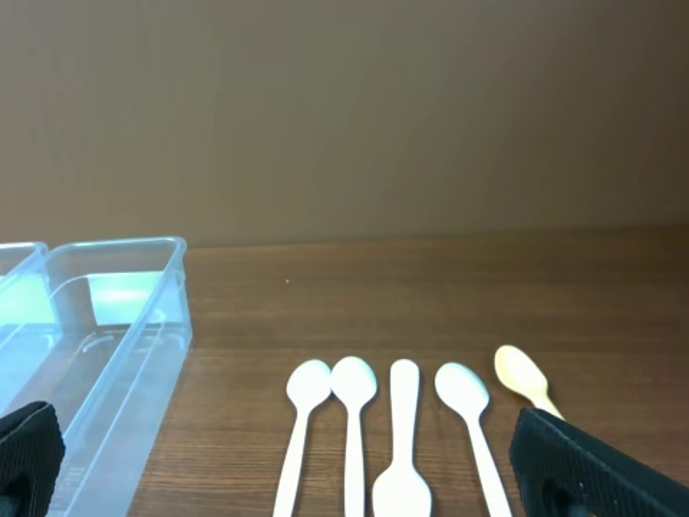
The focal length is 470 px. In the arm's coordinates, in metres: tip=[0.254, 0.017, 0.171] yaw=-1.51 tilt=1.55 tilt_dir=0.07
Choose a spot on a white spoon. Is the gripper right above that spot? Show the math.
White spoon: at (352, 374)
Where the gripper would land: below the picture
Gap right in the picture ≈ 0.036 m
Gap up in the picture ≈ 0.233 m
Picture right, in the arm's axes = (cos(yaw), sin(yaw)) = (cos(-1.51), sin(-1.51)) = (0.061, -0.998)
Picture up, in the arm's axes = (-sin(yaw), cos(yaw)) = (0.998, 0.061)
Move = gap right · picture right + gap up · picture up = 0.036 · (0.061, -0.998) + 0.233 · (0.998, 0.061) = (0.235, -0.022) m
Target = tip + move = (0.254, 0.017) + (0.235, -0.022) = (0.489, -0.005) m
Length of the move = √(0.235² + (-0.022)²) = 0.236 m
Lined up (within 0.02 m)? 0.236 ≥ 0.02, so no
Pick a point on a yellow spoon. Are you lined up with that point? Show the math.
Yellow spoon: at (521, 375)
Where the gripper would land: below the picture
Gap right in the picture ≈ 0.164 m
Gap up in the picture ≈ 0.212 m
Picture right, in the arm's axes = (cos(yaw), sin(yaw)) = (cos(-1.51), sin(-1.51)) = (0.061, -0.998)
Picture up, in the arm's axes = (-sin(yaw), cos(yaw)) = (0.998, 0.061)
Move = gap right · picture right + gap up · picture up = 0.164 · (0.061, -0.998) + 0.212 · (0.998, 0.061) = (0.222, -0.151) m
Target = tip + move = (0.254, 0.017) + (0.222, -0.151) = (0.476, -0.134) m
Length of the move = √(0.222² + (-0.151)²) = 0.268 m
Lined up (within 0.02 m)? 0.268 ≥ 0.02, so no
